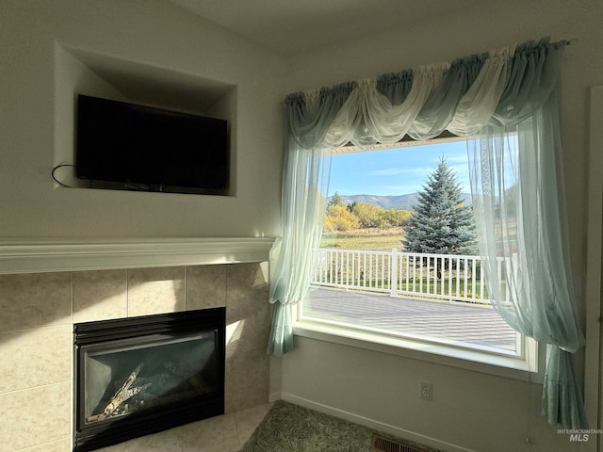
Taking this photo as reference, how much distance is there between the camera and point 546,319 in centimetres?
165

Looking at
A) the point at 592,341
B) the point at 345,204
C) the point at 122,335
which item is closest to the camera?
the point at 592,341

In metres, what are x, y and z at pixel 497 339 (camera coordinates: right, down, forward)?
(1.21, 0.70, 2.00)

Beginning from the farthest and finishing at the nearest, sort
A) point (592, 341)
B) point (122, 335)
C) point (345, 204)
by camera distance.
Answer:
1. point (345, 204)
2. point (122, 335)
3. point (592, 341)

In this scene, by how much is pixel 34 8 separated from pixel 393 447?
321cm

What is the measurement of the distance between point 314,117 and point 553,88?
4.50 ft

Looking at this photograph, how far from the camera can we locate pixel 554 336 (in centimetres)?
164

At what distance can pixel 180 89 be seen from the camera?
235 cm

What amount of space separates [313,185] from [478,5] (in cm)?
146

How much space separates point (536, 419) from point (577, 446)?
0.19 m

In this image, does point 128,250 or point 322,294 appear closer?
point 128,250

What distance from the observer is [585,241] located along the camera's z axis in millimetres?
1687

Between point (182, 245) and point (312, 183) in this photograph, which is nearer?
point (182, 245)

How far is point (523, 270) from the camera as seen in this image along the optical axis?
5.68 ft

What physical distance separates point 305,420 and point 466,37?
8.99ft

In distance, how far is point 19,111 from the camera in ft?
5.38

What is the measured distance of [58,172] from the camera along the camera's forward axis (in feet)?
5.82

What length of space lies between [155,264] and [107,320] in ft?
1.60

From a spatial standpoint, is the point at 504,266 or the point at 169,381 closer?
the point at 504,266

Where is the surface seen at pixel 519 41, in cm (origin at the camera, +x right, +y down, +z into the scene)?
(122, -103, 181)

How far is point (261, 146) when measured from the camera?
2443 mm

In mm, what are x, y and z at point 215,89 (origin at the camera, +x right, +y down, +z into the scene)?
(-631, -996, 2367)

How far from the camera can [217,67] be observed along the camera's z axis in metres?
2.22
